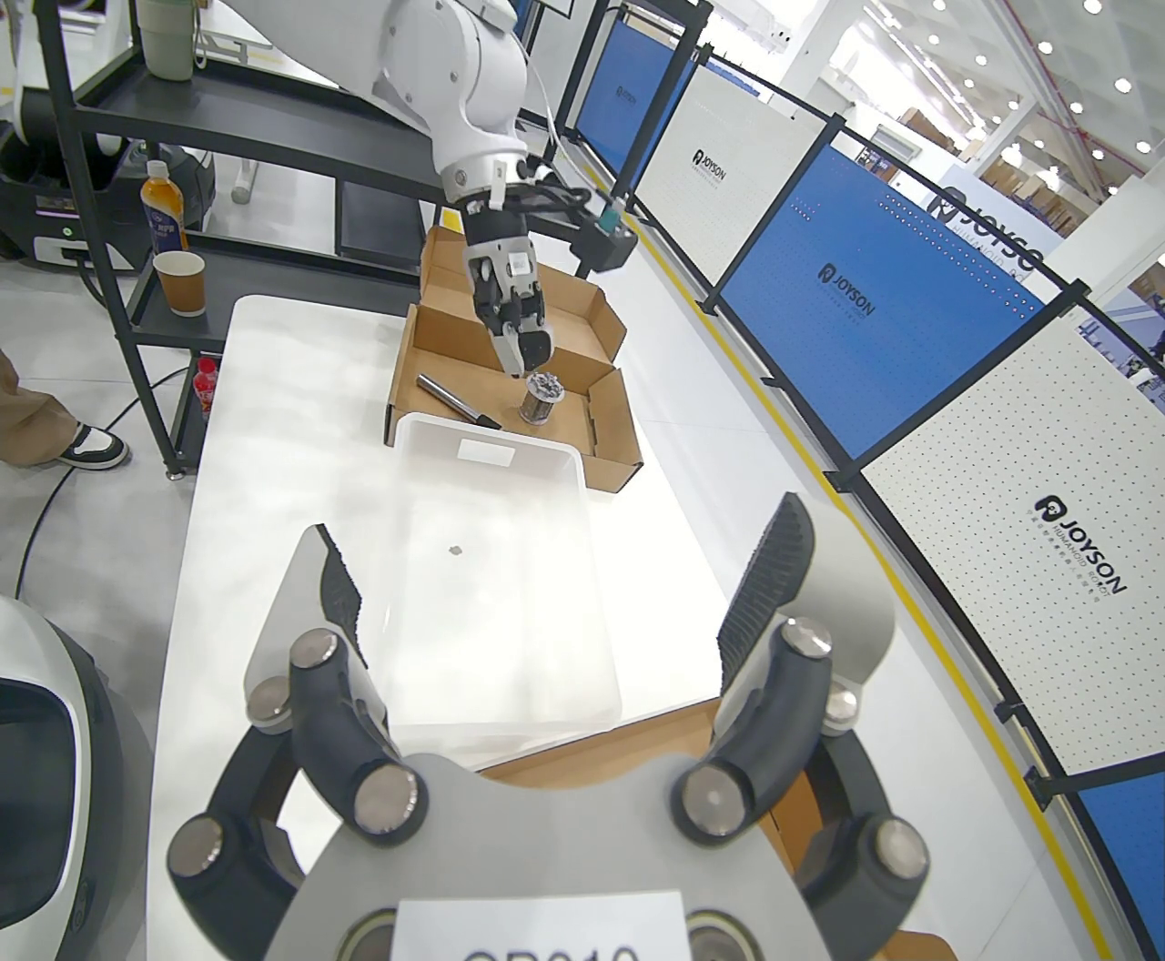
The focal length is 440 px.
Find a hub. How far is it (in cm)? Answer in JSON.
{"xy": [541, 395], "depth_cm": 56.7}
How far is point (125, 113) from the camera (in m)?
0.500
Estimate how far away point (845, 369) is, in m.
1.903
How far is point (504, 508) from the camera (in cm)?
50.7
